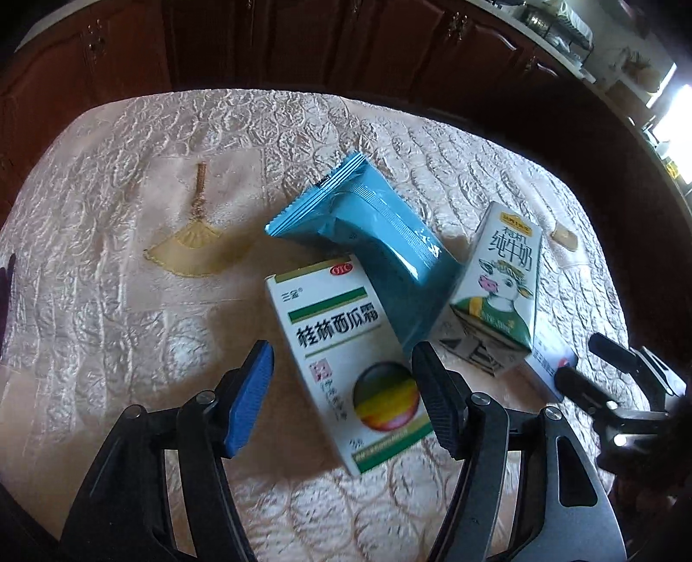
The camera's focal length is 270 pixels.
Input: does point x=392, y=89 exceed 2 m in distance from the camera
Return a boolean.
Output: False
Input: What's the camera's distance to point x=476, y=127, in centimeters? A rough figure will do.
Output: Roughly 115 cm.
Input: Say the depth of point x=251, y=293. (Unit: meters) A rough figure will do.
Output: Roughly 0.15 m.
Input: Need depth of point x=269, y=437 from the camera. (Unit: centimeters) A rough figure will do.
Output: Roughly 12 cm.
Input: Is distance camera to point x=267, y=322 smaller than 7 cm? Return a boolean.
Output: False
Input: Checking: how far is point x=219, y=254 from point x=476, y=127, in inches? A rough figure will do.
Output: Roughly 61 in.
